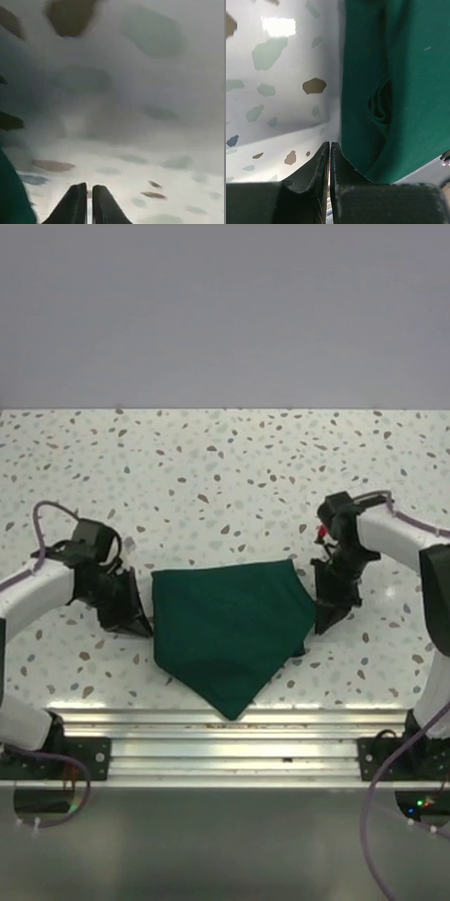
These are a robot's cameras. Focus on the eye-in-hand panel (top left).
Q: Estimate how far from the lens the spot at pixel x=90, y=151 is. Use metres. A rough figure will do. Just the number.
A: 0.17
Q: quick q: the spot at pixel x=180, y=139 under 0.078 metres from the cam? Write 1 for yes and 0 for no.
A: 0
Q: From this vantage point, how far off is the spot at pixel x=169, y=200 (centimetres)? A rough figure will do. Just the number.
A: 19
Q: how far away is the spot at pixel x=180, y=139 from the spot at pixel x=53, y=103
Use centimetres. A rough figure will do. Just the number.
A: 4
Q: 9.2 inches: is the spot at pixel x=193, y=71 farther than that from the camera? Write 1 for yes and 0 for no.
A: 0
